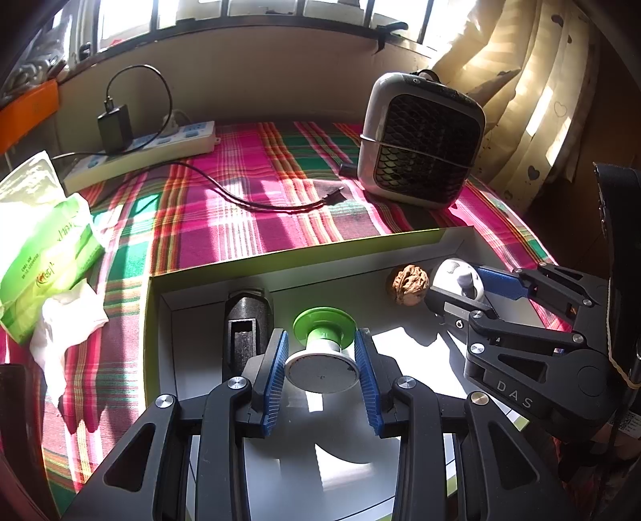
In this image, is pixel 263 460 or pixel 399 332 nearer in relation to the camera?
pixel 263 460

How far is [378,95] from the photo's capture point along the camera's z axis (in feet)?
0.552

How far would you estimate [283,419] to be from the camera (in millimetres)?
109

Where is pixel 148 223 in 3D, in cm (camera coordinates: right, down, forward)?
(-15.6, -4.6, 18.2)

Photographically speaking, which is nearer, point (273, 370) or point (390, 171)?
point (273, 370)

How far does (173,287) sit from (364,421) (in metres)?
0.128

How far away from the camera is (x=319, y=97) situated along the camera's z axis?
0.407m

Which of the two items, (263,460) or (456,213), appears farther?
(456,213)

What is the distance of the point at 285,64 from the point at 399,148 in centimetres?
34.0

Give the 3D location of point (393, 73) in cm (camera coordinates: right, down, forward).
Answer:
(6.4, -17.6, 15.8)

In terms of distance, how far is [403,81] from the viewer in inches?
6.04

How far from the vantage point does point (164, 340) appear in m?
0.111

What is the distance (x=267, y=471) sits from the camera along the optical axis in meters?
0.090

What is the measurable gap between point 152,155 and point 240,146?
4.90 inches

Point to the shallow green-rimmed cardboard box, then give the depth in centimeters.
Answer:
[281, 257], 13.5 centimeters

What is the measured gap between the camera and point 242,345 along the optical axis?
0.110m

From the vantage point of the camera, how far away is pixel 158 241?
0.170 meters

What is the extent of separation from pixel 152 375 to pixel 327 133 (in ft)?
1.315
